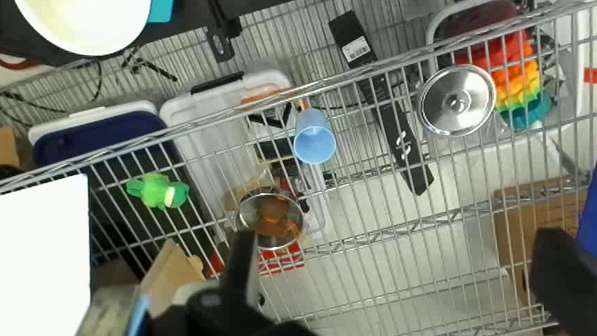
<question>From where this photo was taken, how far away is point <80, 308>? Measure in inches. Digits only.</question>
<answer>23.6</answer>
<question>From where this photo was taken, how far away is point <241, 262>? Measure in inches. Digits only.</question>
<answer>5.1</answer>
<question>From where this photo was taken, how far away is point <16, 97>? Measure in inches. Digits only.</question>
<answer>53.4</answer>
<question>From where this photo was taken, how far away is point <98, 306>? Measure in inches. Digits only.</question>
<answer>4.1</answer>
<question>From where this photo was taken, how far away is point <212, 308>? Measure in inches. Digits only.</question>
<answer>4.2</answer>
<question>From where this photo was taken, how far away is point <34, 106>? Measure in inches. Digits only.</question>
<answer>53.9</answer>
